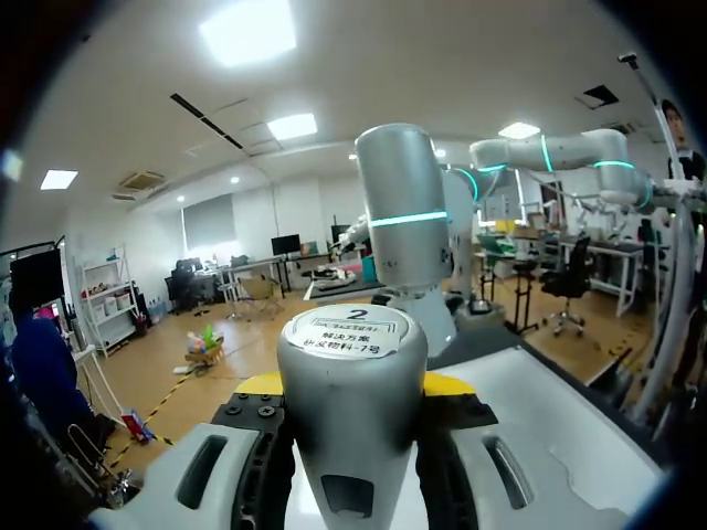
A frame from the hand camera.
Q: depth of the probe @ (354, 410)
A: 6.1 cm
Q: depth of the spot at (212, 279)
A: 428.8 cm
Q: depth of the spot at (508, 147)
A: 47.3 cm
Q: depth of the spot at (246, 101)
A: 169.4 cm
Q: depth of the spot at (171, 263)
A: 403.6 cm
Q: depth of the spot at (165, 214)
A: 383.0 cm
